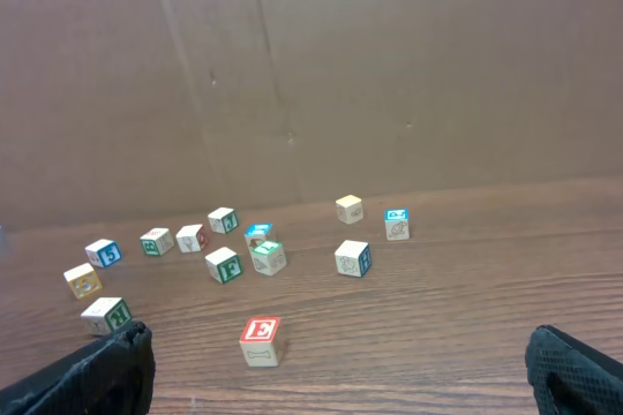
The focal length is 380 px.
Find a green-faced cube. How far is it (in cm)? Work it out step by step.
Pixel: (222, 259)
Edge pixels: (217, 250), (231, 279)
Size in the image = sqrt((231 - 217)^2 + (279 - 250)^2) = 32 px
Real size: about 4.0 cm
Depth = focal length * real size / size in the image = 380 * 4.0 / 32 = 47.5 cm
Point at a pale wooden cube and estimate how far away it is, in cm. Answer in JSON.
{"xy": [106, 315], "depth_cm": 39.0}
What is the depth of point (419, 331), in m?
0.346
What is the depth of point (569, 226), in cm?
46.3
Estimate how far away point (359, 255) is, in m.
0.425
